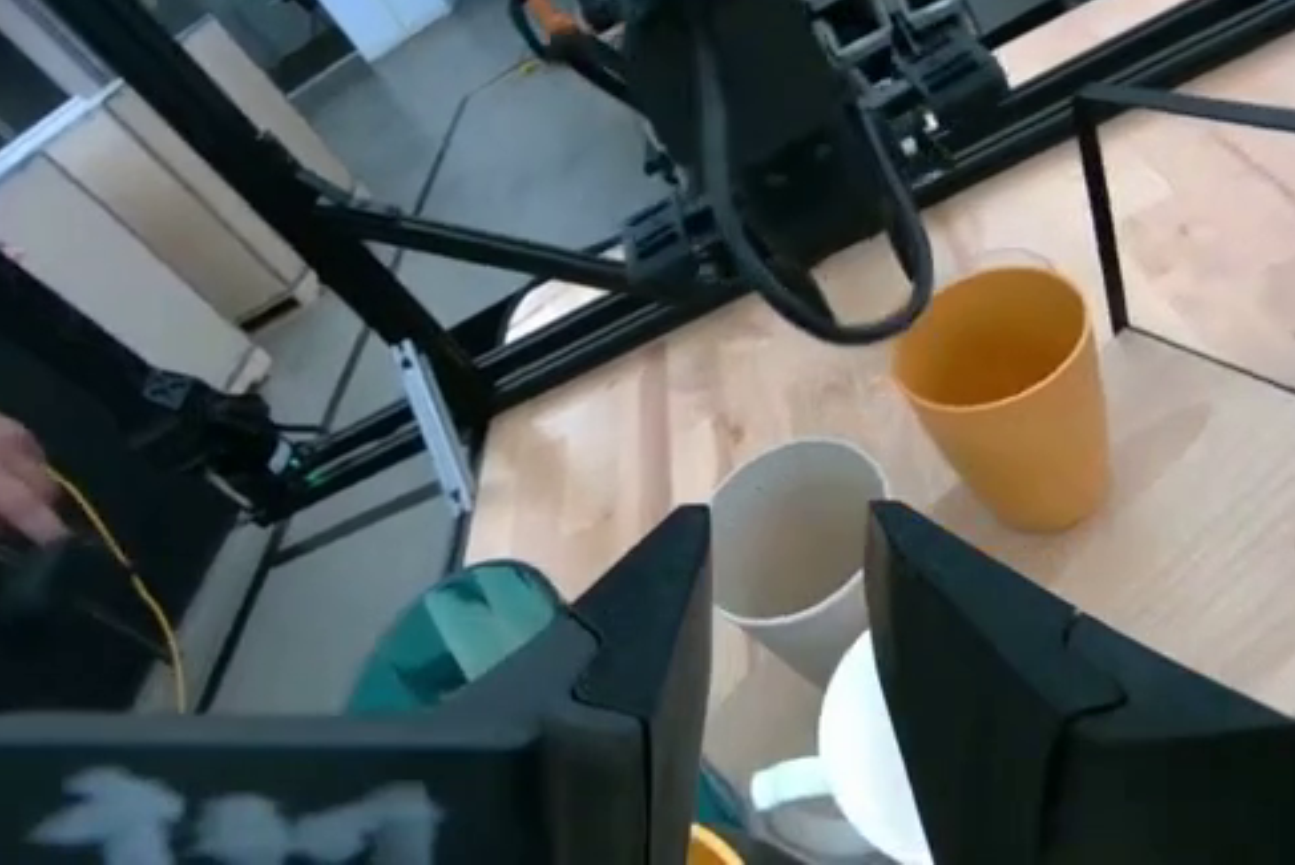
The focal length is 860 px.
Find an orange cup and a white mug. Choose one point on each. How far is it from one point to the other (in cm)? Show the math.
Orange cup: at (998, 368), depth ≈ 37.3 cm
White mug: at (791, 504), depth ≈ 34.6 cm
Gap in the image plane ≈ 10.8 cm
Depth gap = 37.3 - 34.6 = 2.7 cm
Total distance = √(gap in the image plane² + depth gap²) = √(10.8² + 2.7²) = 11.1 cm
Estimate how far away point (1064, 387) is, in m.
0.303
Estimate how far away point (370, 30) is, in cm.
493.0
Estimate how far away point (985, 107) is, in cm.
35.2
